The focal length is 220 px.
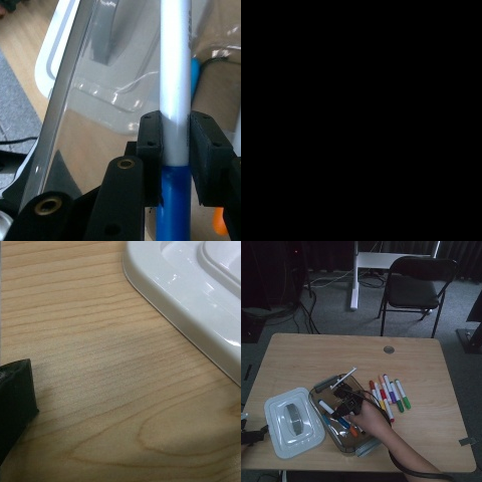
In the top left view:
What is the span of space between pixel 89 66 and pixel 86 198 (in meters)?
0.20

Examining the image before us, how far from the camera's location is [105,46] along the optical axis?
236 mm

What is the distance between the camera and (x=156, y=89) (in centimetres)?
20.7

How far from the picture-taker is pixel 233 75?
180 millimetres

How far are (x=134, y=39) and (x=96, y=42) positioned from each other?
43 mm

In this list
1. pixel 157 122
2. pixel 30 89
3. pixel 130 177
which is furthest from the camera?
pixel 30 89

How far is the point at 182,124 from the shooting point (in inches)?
3.75

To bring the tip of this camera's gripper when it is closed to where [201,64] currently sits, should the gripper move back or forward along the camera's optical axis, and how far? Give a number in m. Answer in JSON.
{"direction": "forward", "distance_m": 0.085}

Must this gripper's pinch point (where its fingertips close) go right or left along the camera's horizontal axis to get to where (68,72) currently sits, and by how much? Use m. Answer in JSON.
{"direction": "left", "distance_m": 0.044}

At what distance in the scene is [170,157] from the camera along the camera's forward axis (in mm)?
95

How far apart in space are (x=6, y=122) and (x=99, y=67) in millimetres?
1176

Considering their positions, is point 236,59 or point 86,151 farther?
point 86,151

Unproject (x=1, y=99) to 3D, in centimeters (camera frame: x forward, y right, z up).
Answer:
(129.7, -64.0, 11.8)

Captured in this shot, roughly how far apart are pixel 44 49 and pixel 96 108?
0.347 ft

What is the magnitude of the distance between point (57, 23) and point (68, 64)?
0.22 m

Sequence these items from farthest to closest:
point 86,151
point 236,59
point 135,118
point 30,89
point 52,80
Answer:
1. point 30,89
2. point 52,80
3. point 86,151
4. point 135,118
5. point 236,59

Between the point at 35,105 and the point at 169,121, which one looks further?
the point at 35,105

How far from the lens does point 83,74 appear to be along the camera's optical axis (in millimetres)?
249

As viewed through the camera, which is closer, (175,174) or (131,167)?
(131,167)

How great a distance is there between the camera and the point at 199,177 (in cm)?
7.9

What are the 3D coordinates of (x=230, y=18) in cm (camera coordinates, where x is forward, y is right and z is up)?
(18.6, 10.0, 9.4)

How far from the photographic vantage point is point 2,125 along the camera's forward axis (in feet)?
4.18

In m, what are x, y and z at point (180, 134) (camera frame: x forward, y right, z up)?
(0.095, 0.027, -0.006)

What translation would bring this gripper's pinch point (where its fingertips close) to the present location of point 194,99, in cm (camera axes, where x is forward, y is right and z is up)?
(8.5, 4.3, 2.6)

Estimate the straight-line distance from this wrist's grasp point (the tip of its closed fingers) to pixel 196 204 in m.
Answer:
0.11

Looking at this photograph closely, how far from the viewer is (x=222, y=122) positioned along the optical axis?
0.18 metres

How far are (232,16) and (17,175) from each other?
0.36 m
